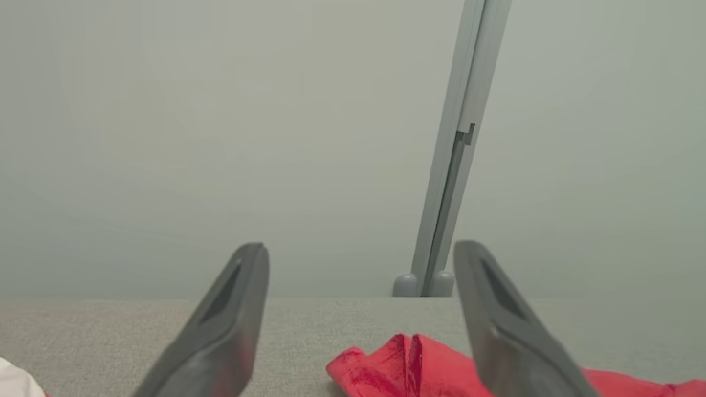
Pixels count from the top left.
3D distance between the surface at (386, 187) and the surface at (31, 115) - 485 millimetres
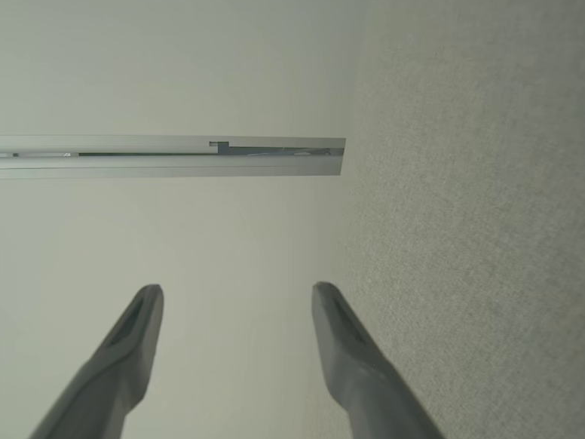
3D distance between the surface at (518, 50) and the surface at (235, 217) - 599 millimetres
